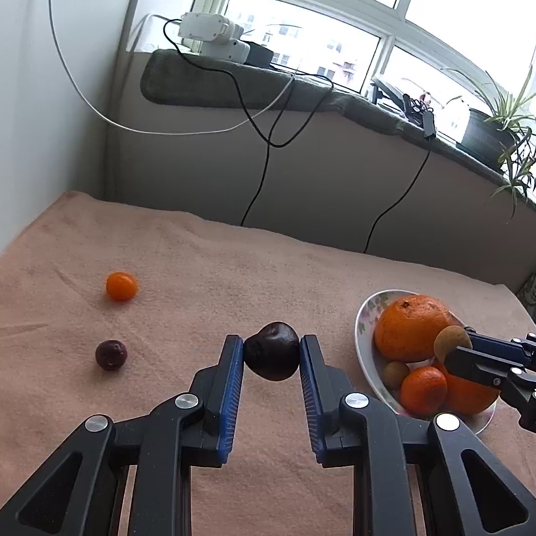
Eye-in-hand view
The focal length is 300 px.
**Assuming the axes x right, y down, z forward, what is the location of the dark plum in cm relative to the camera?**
(0.0, 3.4, 11.7)

